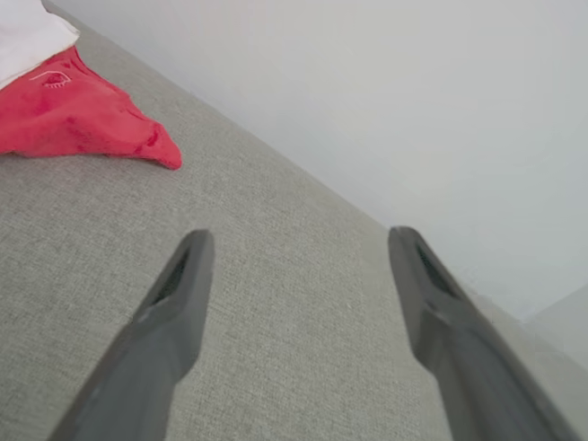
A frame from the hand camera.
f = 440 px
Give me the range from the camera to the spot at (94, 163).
0.274 m
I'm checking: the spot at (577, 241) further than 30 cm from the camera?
yes
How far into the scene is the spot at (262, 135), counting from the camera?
0.602 m
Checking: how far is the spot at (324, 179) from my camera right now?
0.645 m
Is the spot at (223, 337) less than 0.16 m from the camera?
no
